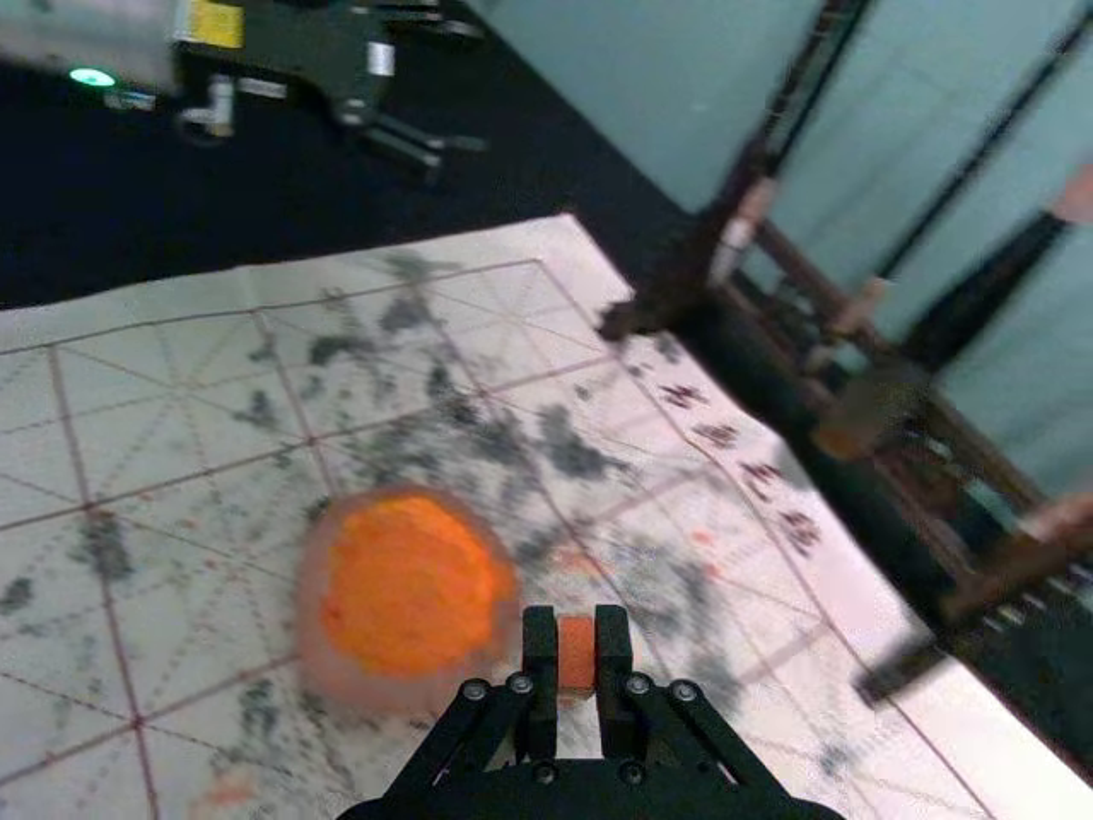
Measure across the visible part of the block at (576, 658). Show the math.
True size: about 1.7 cm
Edges: (575, 615), (577, 695)
Size in pixels = sqrt((577 - 575)^2 + (695 - 615)^2) = 80 px
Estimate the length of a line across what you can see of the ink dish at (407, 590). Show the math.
True size: about 10.0 cm
Edges: (403, 716), (412, 487)
Size in pixels = sqrt((412 - 403)^2 + (716 - 487)^2) = 229 px
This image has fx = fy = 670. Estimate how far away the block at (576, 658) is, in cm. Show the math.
Distance = focal length * true size / size in pixels = 670 * 1.7 / 80 = 14.2 cm
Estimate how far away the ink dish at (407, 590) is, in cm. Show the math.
Distance = focal length * true size / size in pixels = 670 * 10.0 / 229 = 29.3 cm
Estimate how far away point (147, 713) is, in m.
0.247
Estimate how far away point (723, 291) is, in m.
0.403
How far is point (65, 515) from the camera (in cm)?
28.5
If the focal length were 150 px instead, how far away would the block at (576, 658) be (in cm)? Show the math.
Distance = focal length * true size / size in pixels = 150 * 1.7 / 80 = 3.2 cm
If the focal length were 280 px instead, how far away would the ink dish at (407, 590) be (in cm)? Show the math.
Distance = focal length * true size / size in pixels = 280 * 10.0 / 229 = 12.2 cm
